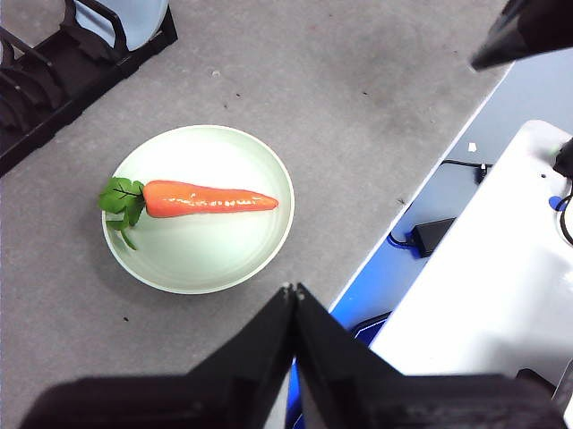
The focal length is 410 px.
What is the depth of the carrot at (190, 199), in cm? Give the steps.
Actual size ≈ 13.5 cm
Opposite edges: (144, 199), (274, 199)
Size in the image = 274 - 144 = 130 px
Depth = focal length · actual size / size in the image = 410 · 13.5 / 130 = 42.6 cm
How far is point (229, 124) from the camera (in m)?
0.512
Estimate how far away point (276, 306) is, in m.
0.111
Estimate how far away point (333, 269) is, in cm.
43.4
